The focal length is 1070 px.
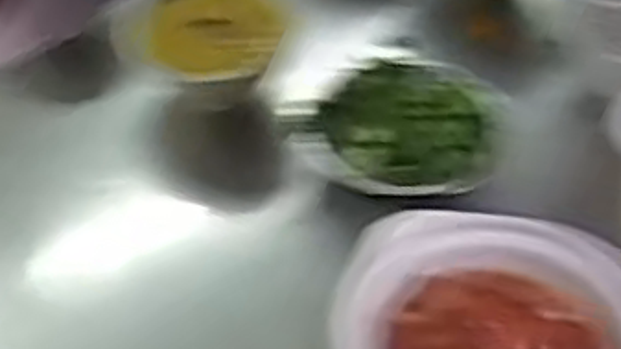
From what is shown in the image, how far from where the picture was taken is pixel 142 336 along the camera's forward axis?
3.077 feet

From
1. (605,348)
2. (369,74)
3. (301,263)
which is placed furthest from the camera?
(369,74)

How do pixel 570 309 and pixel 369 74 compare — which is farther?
pixel 369 74

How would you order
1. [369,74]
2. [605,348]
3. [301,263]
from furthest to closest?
[369,74] → [301,263] → [605,348]

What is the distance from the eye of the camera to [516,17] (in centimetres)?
130.2

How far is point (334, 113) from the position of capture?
41.47 inches

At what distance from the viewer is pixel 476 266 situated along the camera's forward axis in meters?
0.942

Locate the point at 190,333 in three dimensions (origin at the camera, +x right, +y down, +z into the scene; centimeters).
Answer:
(-10.7, 14.2, 94.7)

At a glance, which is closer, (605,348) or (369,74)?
(605,348)

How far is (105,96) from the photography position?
3.595 ft

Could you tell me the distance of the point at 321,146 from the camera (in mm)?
1025

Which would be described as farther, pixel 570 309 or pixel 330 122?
pixel 330 122

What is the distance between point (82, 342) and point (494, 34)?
0.649m

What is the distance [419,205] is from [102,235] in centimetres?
29.9

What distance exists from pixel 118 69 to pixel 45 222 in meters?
0.179

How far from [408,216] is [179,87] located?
0.303 m

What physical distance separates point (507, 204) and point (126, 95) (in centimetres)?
40.6

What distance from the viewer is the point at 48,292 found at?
0.950 metres

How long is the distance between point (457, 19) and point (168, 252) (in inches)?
20.09

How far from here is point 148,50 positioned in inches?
42.86

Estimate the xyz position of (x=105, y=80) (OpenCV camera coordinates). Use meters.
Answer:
(-0.211, -0.098, 1.094)

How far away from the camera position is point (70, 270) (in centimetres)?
98.0

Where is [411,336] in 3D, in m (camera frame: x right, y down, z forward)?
(0.082, 0.132, 0.882)
